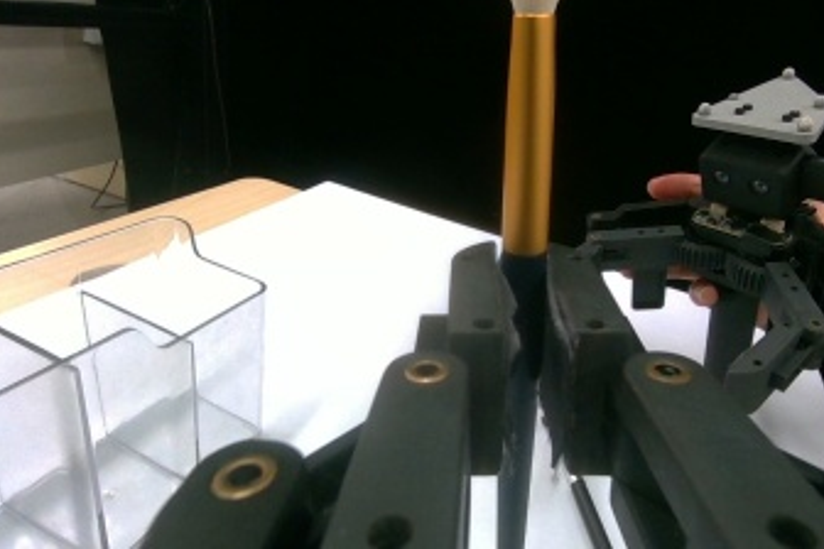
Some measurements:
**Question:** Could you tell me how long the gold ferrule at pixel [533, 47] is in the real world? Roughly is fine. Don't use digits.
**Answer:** four centimetres

